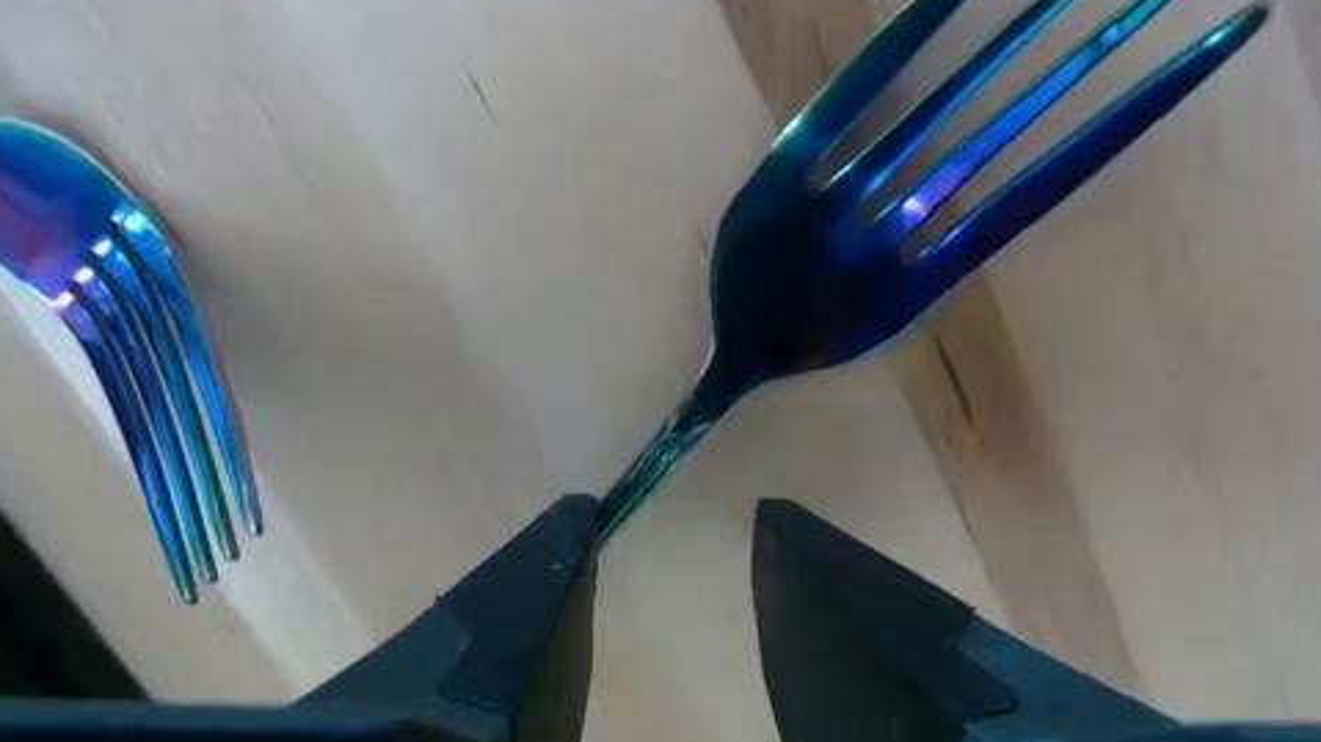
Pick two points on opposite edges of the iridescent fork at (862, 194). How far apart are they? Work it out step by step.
Actual span ~ 2.3 cm
Edges: (796, 121), (948, 289)
Apparent span = sqrt((948 - 796)**2 + (289 - 121)**2) = 227 px
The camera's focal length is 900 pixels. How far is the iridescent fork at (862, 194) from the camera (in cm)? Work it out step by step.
Distance from the camera = focal length * actual span / apparent span = 900 * 2.3 / 227 = 9.1 cm
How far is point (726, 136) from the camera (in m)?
0.089
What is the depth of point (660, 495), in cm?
10.7
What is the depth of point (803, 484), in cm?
10.2
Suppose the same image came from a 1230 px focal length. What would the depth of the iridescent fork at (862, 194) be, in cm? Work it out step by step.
Distance from the camera = focal length * actual span / apparent span = 1230 * 2.3 / 227 = 12.5 cm
